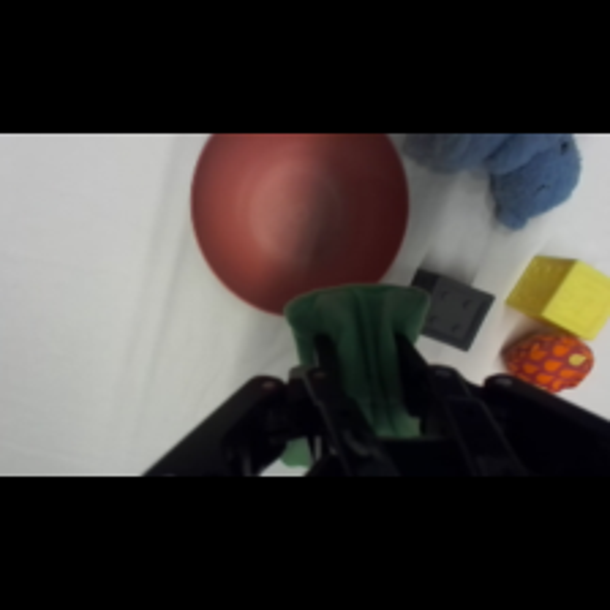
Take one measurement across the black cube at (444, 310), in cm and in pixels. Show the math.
True size ≈ 5.6 cm
Edges: (433, 339), (456, 281)
Apparent size = sqrt((456 - 433)^2 + (339 - 281)^2) = 62 px
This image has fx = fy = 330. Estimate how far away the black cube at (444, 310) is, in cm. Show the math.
Distance = focal length * true size / apparent size = 330 * 5.6 / 62 = 29.8 cm
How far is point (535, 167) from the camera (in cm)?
26.8
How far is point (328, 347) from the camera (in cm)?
13.9
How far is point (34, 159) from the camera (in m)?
0.306
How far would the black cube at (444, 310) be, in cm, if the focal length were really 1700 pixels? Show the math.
Distance = focal length * true size / apparent size = 1700 * 5.6 / 62 = 153.5 cm
